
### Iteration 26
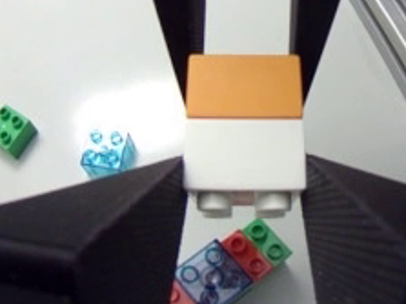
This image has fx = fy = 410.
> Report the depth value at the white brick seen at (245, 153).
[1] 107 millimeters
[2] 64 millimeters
1

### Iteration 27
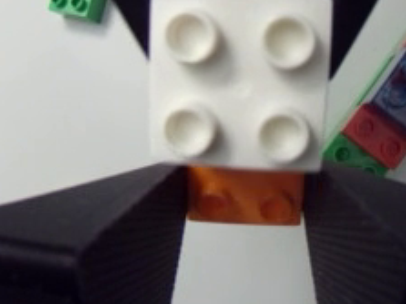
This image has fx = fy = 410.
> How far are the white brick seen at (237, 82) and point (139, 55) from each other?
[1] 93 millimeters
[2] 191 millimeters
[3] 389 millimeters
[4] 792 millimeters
2

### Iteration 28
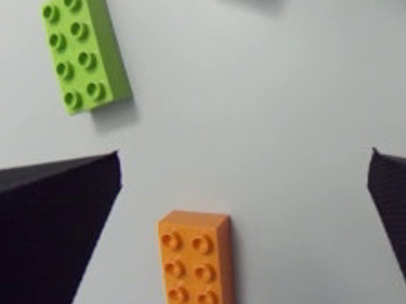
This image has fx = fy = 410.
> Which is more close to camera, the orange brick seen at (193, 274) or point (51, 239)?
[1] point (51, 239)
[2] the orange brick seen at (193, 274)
1
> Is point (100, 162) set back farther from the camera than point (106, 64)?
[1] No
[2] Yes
1
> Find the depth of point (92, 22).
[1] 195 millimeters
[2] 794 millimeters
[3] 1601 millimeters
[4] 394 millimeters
1

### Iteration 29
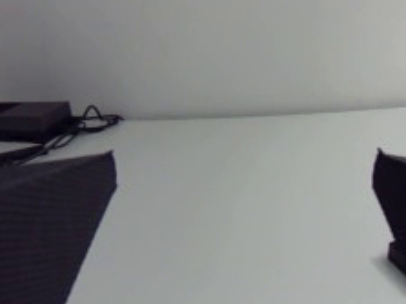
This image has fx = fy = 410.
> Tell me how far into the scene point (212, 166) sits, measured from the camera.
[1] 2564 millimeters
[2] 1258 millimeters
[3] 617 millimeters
3
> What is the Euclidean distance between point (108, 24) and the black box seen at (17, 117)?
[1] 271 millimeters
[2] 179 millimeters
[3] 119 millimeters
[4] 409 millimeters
1
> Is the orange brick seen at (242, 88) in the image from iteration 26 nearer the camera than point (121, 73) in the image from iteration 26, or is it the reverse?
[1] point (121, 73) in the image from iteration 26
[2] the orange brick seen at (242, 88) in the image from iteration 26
2
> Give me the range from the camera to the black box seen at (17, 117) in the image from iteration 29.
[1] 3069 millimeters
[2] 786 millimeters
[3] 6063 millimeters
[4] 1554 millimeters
2
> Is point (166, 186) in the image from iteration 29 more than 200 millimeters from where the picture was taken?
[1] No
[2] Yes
2
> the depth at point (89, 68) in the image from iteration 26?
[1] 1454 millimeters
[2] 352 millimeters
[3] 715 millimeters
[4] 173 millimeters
2
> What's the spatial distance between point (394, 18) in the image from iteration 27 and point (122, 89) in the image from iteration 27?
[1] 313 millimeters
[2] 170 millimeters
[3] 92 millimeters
2
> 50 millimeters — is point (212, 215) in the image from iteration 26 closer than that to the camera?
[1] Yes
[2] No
2
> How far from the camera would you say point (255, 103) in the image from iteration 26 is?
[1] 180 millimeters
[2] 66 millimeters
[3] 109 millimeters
3
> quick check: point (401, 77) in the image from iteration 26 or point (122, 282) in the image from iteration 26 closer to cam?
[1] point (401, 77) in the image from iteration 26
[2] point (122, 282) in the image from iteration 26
2
